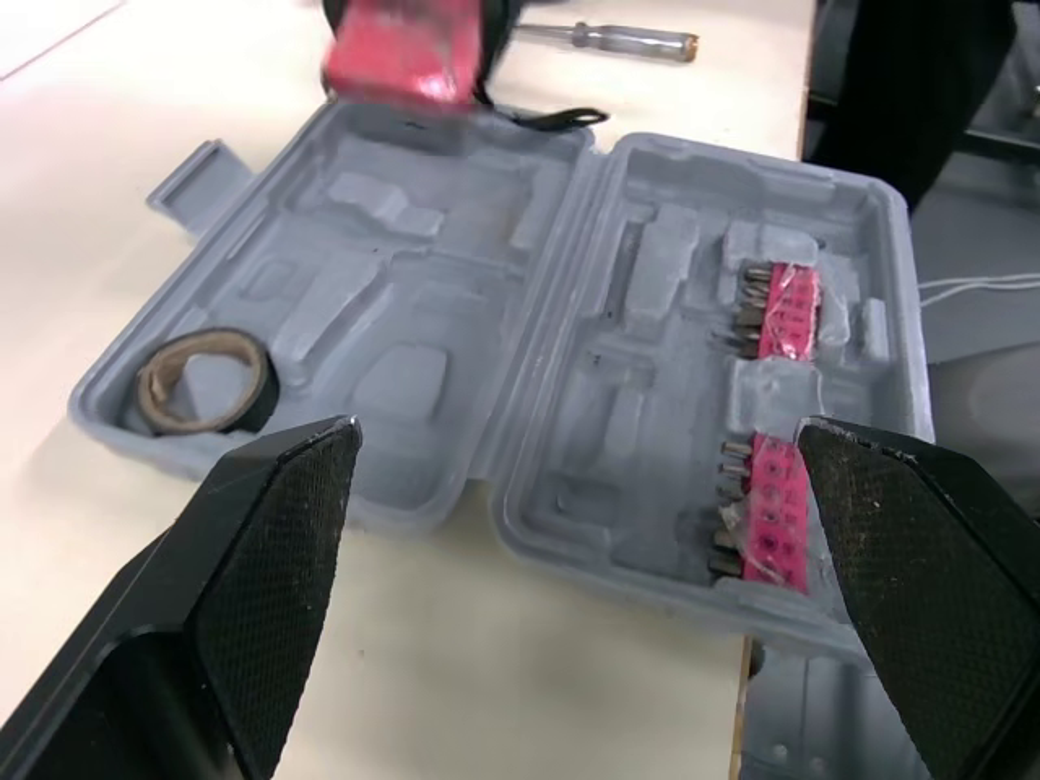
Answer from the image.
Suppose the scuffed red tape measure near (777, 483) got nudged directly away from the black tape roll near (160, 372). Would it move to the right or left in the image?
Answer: right
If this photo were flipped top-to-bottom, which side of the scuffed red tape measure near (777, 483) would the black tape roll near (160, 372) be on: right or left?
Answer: left
